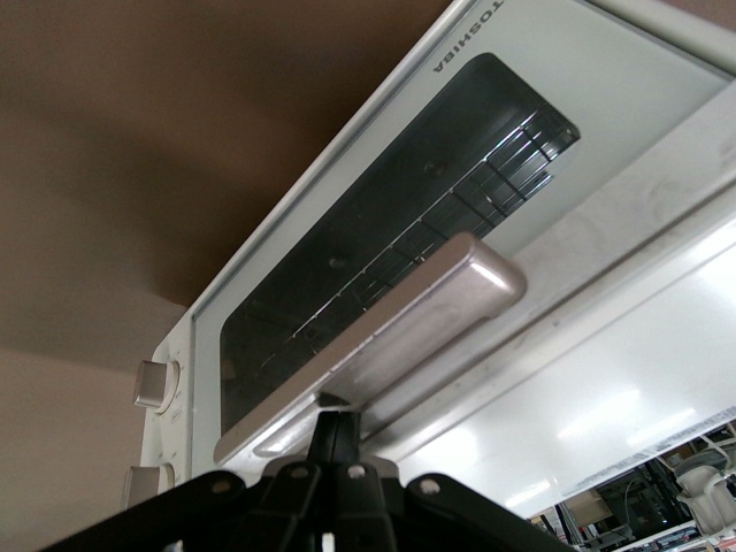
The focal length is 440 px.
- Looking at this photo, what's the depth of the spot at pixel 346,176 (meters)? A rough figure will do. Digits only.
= 0.25
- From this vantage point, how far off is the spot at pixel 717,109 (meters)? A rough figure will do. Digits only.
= 0.11
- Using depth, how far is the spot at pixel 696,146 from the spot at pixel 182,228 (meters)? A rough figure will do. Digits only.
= 0.29
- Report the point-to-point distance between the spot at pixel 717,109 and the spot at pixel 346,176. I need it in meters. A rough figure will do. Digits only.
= 0.17
